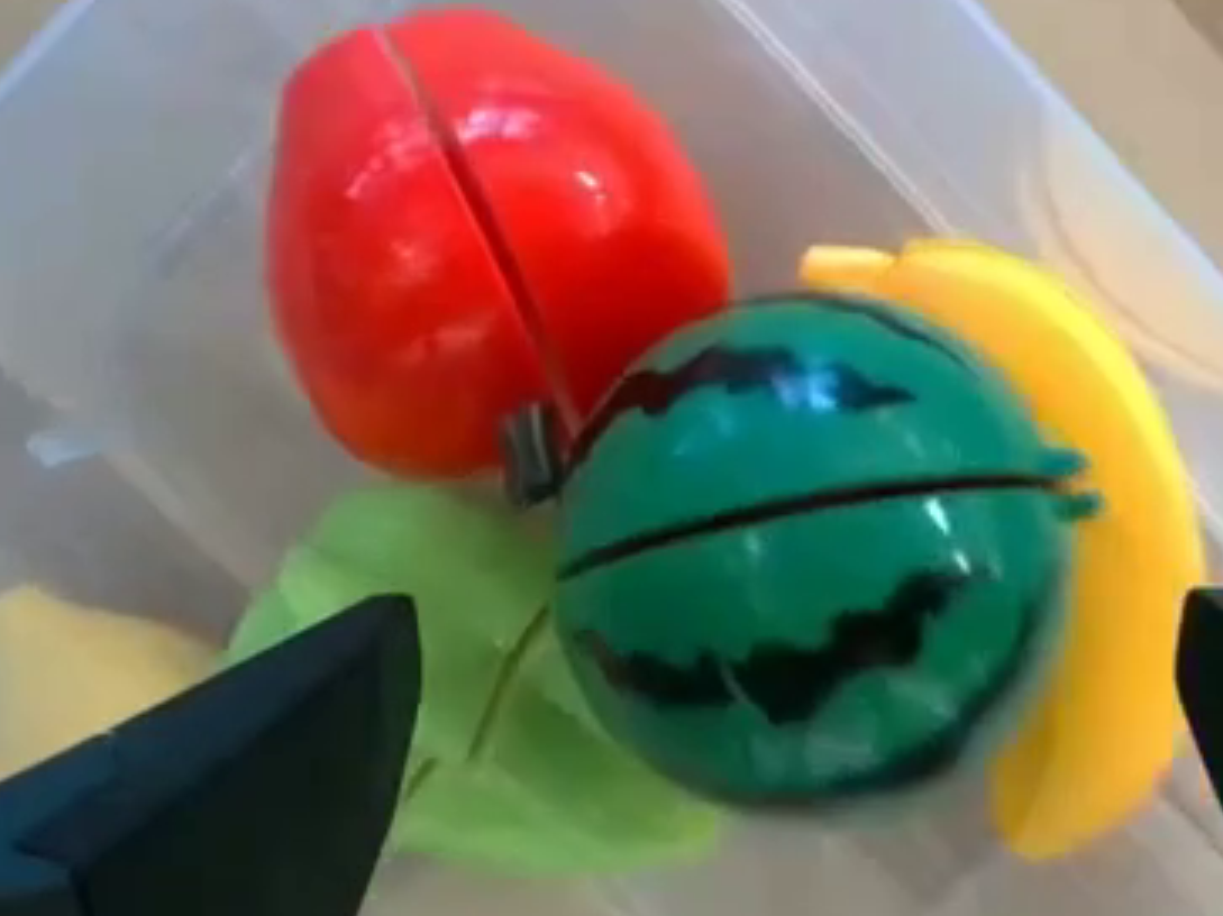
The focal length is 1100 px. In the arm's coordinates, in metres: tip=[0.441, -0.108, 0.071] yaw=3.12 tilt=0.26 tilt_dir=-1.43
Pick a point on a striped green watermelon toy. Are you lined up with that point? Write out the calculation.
Striped green watermelon toy: at (817, 493)
Where the gripper would land: (802, 636)
Gap right in the picture ≈ 0.001 m
Gap up in the picture ≈ 0.015 m
Picture right, in the arm's axes = (cos(yaw), sin(yaw)) = (cos(3.12), sin(3.12)) = (-1.000, 0.022)
Picture up, in the arm's axes = (-sin(yaw), cos(yaw)) = (-0.022, -1.000)
Move = gap right × picture right + gap up × picture up = 0.001 × (-1.000, 0.022) + 0.015 × (-0.022, -1.000) = (-0.001, -0.015) m
New position = tip + move = (0.441, -0.108) + (-0.001, -0.015) = (0.440, -0.123) m
Length of the move = √((-0.001)² + (-0.015)²) = 0.015 m
Lined up (within 0.02 m)? 0.015 < 0.02, so yes
